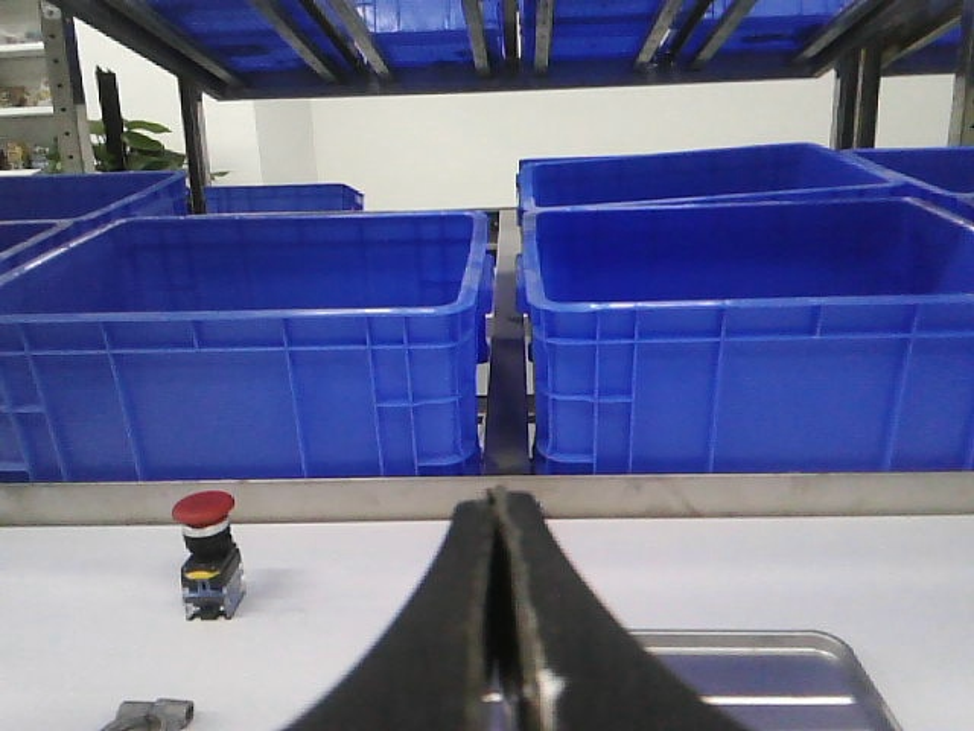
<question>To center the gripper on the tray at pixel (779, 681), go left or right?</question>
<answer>right</answer>
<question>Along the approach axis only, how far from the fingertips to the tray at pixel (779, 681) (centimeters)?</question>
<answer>22.6</answer>
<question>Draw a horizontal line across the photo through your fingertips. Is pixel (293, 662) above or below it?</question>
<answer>below</answer>
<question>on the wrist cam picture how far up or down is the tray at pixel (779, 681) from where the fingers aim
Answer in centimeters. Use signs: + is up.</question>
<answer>-24.4</answer>
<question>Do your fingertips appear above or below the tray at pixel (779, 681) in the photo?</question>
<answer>above</answer>
